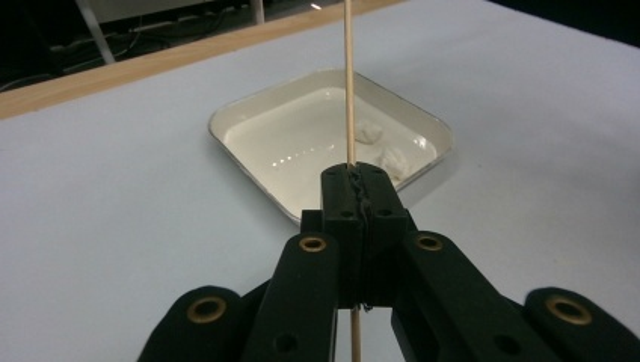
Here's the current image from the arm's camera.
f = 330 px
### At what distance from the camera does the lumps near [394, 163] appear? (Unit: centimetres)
It's about 25.1 centimetres away.

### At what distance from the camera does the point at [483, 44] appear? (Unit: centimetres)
It's about 40.6 centimetres away.

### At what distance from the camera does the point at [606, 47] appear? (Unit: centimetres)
It's about 40.6 centimetres away.

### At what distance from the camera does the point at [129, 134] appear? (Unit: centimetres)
It's about 27.4 centimetres away.

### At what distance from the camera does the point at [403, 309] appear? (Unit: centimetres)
It's about 7.4 centimetres away.

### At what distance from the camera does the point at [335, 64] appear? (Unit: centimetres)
It's about 36.4 centimetres away.

